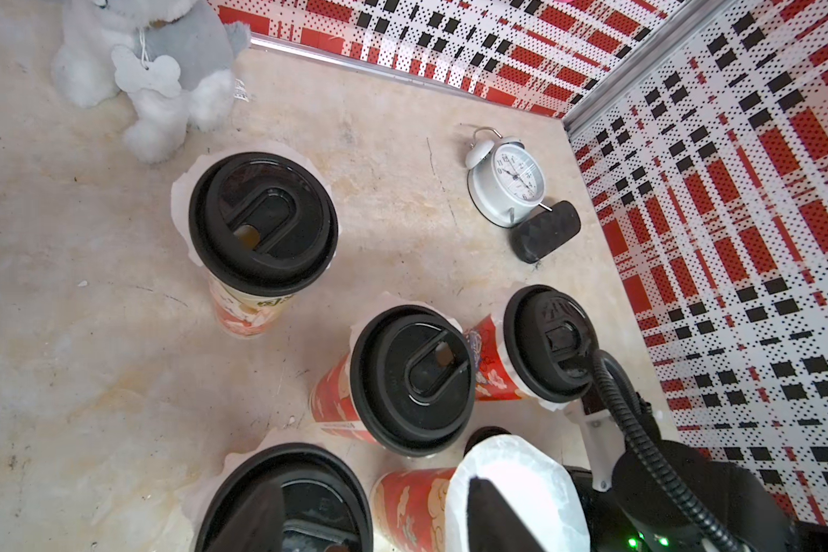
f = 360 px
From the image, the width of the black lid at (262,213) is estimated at 8.7 cm.
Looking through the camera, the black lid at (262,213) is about 21.4 cm away.
